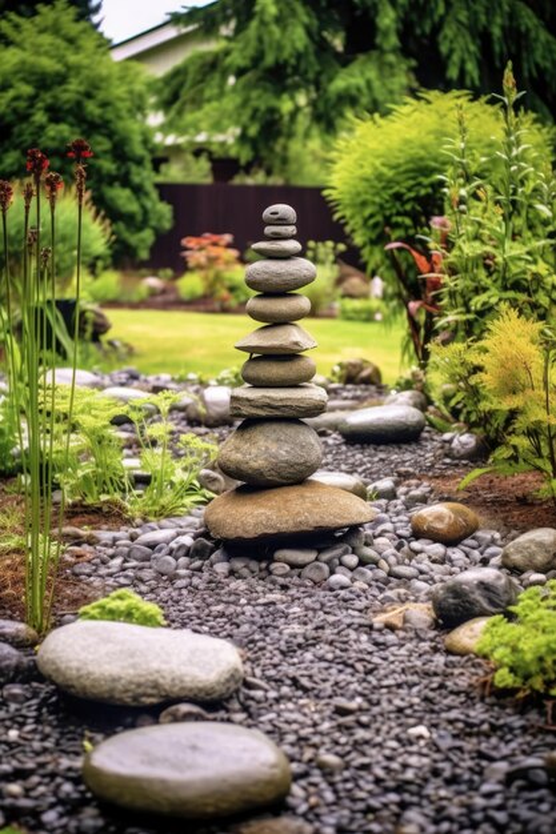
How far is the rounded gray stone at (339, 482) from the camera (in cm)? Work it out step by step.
Edge pixels: (311, 476), (366, 497)
True size ≈ 32.0 cm
Size in pixels = √((366 - 311)² + (497 - 476)²) = 59 px
Focal length ≈ 1100 px
Distance from the camera = focal length · true size / size in pixels = 1100 · 32.0 / 59 = 596.6 cm
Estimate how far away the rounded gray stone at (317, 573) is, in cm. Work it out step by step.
Edge pixels: (301, 572), (330, 572)
True size ≈ 13.0 cm
Size in pixels = 330 - 301 = 29 px
Distance from the camera = focal length · true size / size in pixels = 1100 · 13.0 / 29 = 493.1 cm
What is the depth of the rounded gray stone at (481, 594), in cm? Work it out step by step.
Edge pixels: (432, 608), (517, 584)
True size ≈ 34.9 cm
Size in pixels = √((517 - 432)² + (608 - 584)²) = 88 px
Distance from the camera = focal length · true size / size in pixels = 1100 · 34.9 / 88 = 436.2 cm
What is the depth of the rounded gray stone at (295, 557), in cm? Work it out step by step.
Edge pixels: (273, 557), (316, 559)
True size ≈ 20.0 cm
Size in pixels = √((316 - 273)² + (559 - 557)²) = 43 px
Distance from the camera = focal length · true size / size in pixels = 1100 · 20.0 / 43 = 511.6 cm
